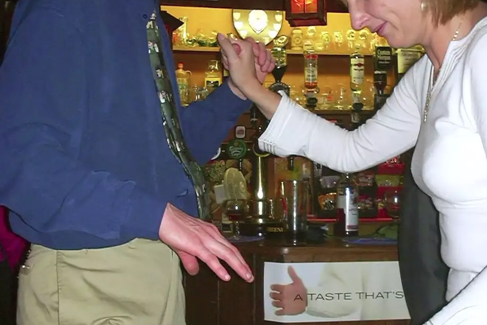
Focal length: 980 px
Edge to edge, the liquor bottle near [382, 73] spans 0.07 metres.
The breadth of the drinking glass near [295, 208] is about 0.07 metres.
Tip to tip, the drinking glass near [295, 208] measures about 0.19 metres.
